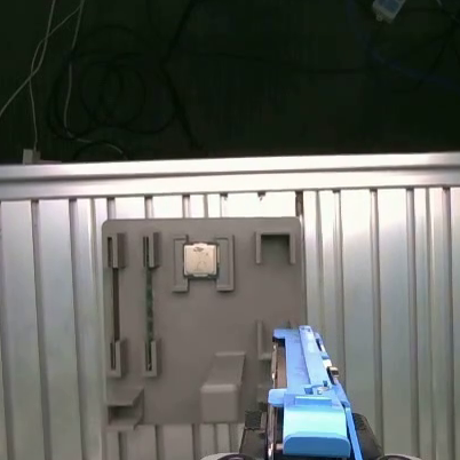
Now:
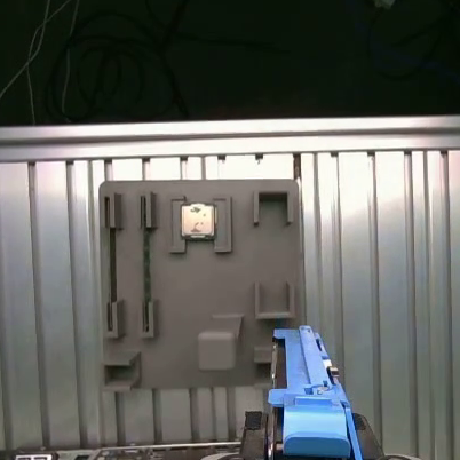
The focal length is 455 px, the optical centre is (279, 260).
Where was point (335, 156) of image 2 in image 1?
[338, 193]
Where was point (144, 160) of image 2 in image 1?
[147, 198]
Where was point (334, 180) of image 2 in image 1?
[336, 216]
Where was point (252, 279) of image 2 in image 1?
[254, 317]
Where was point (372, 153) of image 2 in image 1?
[374, 190]
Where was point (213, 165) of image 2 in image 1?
[215, 203]
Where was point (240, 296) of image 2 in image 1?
[243, 334]
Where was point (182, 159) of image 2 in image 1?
[184, 197]
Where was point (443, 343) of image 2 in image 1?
[445, 379]
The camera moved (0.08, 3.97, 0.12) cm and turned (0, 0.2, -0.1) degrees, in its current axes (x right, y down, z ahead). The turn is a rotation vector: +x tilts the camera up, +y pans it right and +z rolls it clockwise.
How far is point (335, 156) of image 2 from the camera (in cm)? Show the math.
Match in image 1: (338, 193)
Lens distortion: small
Without the rotation = (338, 193) rotated by (0, -0.2, 0.1) degrees = (337, 193)
Parallax in y = 193 - 156 = 37 px
Pixels from centre = 193 - 260 = -67 px
Depth = (focal length * move down - pixels from centre * move ahead) / parallax = (455 * 3.97 - (-67) * 0.12) / 37 = (1806.35 - (-8.04)) / 37 = 1814.39 / 37 = 49.0 cm
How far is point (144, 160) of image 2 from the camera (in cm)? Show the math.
Match in image 1: (147, 198)
Lens distortion: small
Without the rotation = (147, 198) rotated by (0, -0.2, 0.1) degrees = (145, 198)
Parallax in y = 198 - 160 = 38 px
Pixels from centre = 198 - 260 = -62 px
Depth = (focal length * move down - pixels from centre * move ahead) / parallax = (455 * 3.97 - (-62) * 0.12) / 38 = (1806.35 - (-7.44)) / 38 = 1813.79 / 38 = 47.7 cm
